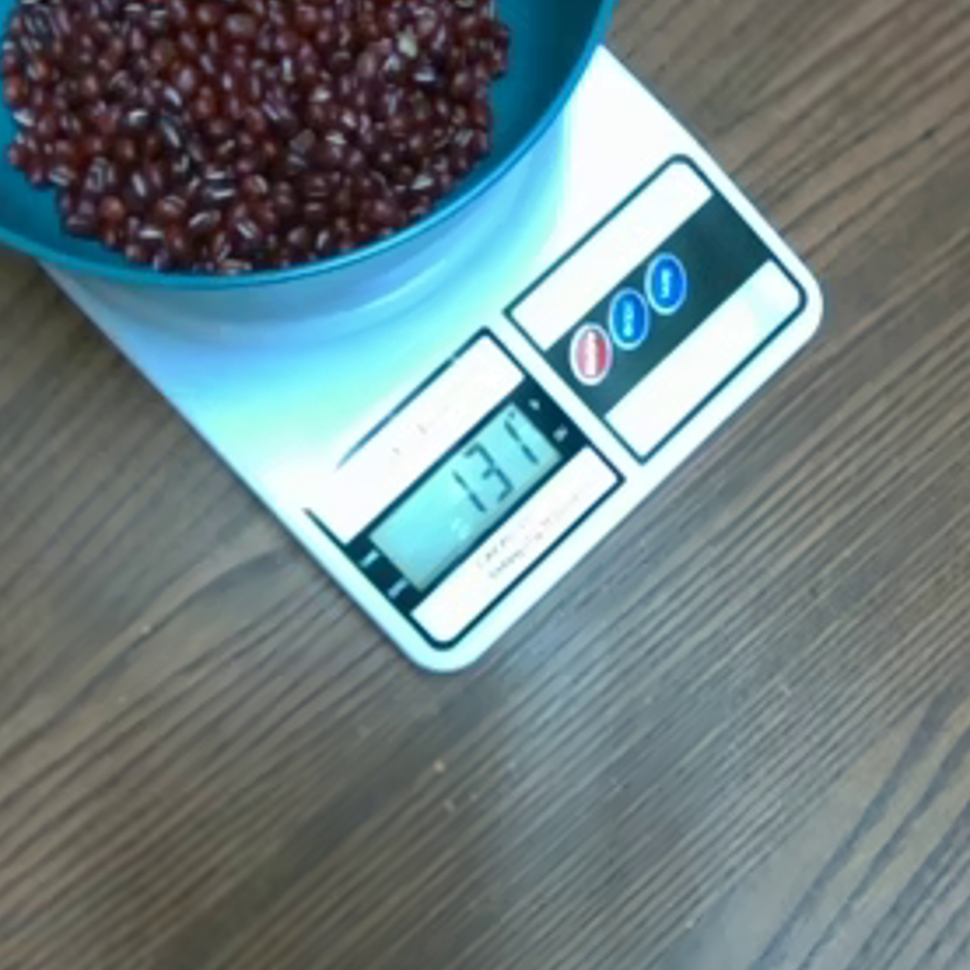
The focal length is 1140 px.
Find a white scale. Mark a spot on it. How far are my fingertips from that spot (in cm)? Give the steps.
Where the fingertips would meet: pixel (494, 928), depth ~ 9.5 cm
White scale: pixel (449, 397), depth ~ 29.8 cm
Ahead = object depth - fingertip depth = 29.8 - 9.5 = 20.3 cm
Right of the fingertips ~ -1.4 cm
Down from the fingertips ~ -6.7 cm
Straight-line distance = sqrt(ahead**2 + right**2 + down**2) = sqrt(20.3**2 + (-1.4)**2 + (-6.7)**2) = 21.4 cm
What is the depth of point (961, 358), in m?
0.33
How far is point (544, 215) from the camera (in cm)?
30.4
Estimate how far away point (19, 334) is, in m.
0.31
